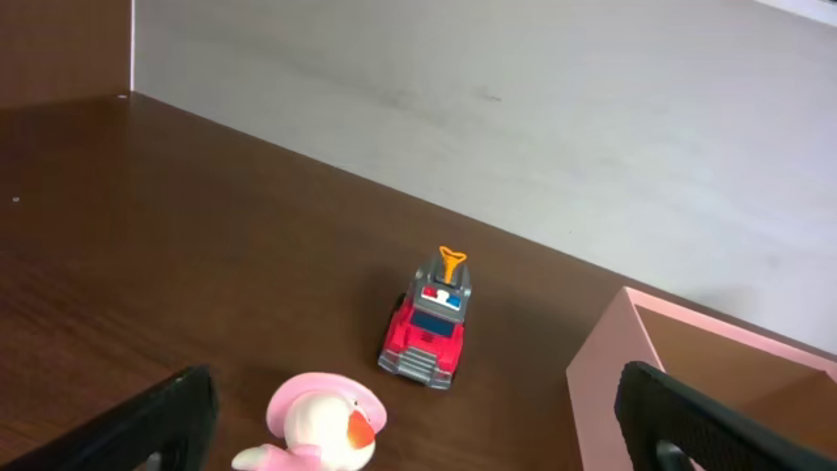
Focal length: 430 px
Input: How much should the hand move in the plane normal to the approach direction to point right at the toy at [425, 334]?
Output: Right: 0.5 cm; down: 13.0 cm.
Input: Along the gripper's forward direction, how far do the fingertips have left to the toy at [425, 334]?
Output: 17.8 cm.
